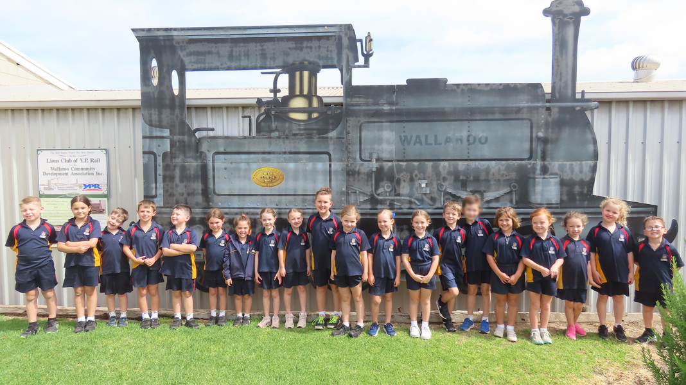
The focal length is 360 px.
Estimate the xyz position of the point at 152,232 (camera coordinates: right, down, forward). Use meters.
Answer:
(-2.28, 0.48, 4.27)

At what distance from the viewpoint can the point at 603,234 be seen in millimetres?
4020

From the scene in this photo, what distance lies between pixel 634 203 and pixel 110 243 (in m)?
6.62

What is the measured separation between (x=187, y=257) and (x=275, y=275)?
1.05 m

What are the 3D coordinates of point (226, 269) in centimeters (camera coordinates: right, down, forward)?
(-139, 92, 426)

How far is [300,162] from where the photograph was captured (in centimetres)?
459

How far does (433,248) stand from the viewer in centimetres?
403

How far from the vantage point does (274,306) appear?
438 centimetres

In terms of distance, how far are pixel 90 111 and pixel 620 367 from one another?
23.5ft

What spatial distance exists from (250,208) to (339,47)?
2357 mm

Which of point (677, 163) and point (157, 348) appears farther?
point (677, 163)

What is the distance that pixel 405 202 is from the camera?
14.8ft

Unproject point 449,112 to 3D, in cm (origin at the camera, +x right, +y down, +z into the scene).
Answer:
(132, -100, 444)

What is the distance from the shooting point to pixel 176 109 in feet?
15.5

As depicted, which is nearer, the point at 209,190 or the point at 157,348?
the point at 157,348

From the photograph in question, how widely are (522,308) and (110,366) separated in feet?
16.1

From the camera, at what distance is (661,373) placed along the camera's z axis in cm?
271

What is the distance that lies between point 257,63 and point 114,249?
113 inches

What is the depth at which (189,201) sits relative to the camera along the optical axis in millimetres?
4699

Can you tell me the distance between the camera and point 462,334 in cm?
417
